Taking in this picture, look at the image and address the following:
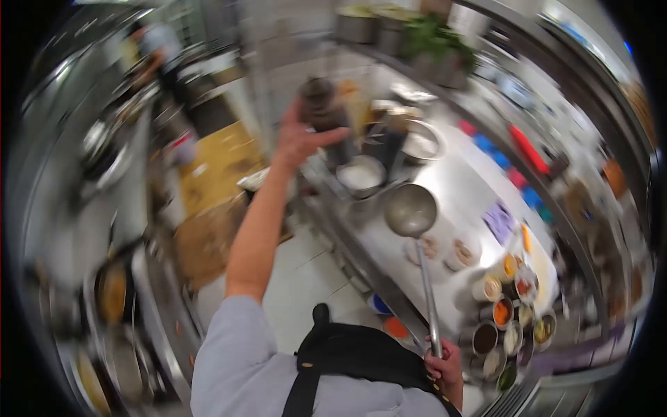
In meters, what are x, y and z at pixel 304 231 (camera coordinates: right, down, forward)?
(-0.216, 0.204, 1.518)

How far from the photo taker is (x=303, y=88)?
0.253 meters

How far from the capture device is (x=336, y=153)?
1.439 ft

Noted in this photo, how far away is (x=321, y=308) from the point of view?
1281mm

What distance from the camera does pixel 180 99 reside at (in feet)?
6.129

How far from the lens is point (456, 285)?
0.654m

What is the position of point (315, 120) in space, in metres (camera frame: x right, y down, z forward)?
(-0.026, -0.110, 0.271)

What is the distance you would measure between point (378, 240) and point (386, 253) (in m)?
0.053

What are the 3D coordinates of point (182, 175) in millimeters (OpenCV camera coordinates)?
(-1450, -264, 1656)

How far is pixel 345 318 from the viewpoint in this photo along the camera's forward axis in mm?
1278

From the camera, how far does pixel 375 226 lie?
0.757m

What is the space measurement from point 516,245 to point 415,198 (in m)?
0.728

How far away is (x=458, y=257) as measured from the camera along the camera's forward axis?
0.667 m

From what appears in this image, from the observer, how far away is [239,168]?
69.92 inches
